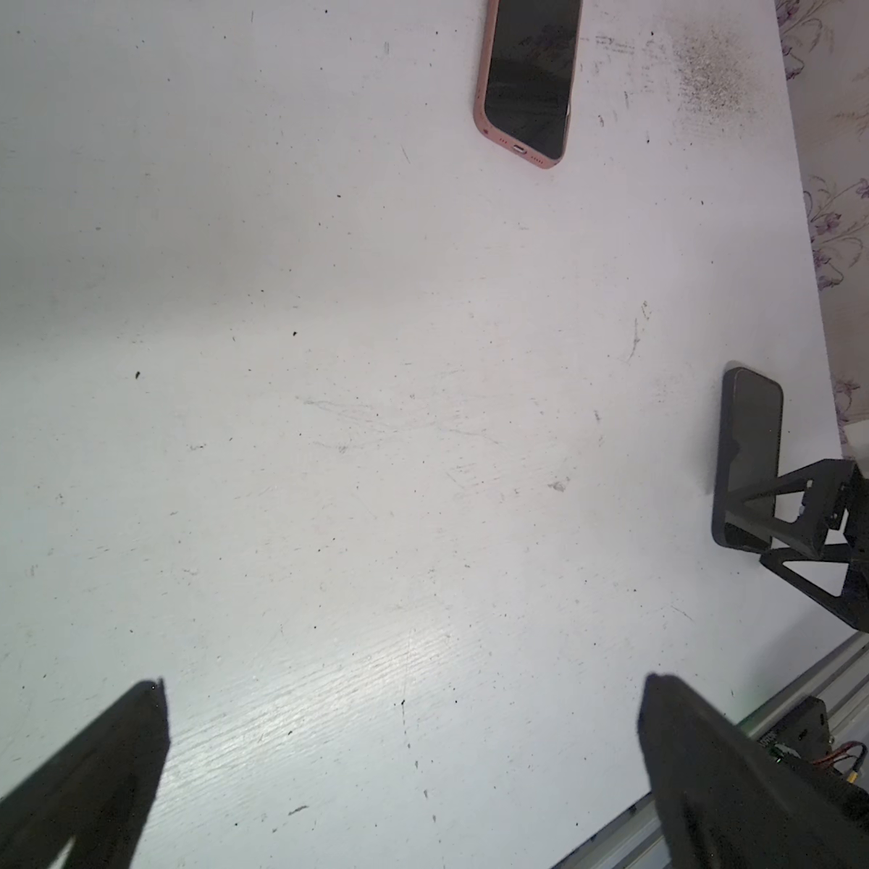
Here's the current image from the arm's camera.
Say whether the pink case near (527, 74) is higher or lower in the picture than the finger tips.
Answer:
The pink case near (527, 74) is higher in the picture.
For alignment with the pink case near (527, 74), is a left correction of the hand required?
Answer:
no
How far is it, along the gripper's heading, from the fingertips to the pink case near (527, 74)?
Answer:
About 350 mm, forward only.
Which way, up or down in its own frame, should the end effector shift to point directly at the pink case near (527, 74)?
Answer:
Shift up.
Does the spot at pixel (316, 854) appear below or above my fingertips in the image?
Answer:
The spot at pixel (316, 854) appears below the fingertips in the image.
